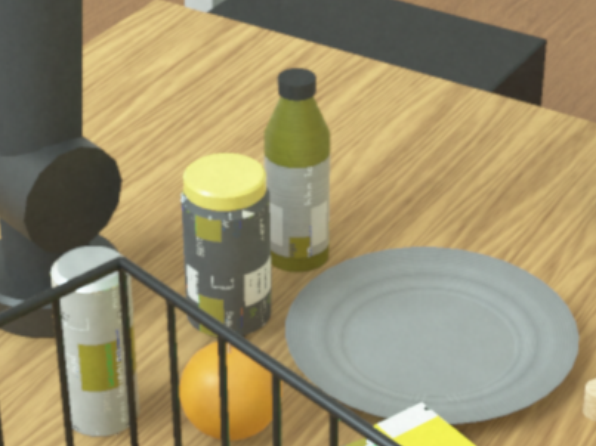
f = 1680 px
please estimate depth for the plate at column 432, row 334 I'd estimate 1.29 m.
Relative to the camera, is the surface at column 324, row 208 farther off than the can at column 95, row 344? Yes
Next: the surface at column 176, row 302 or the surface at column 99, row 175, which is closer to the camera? The closer one is the surface at column 176, row 302.
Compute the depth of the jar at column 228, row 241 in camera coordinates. Depth: 1.24 m.
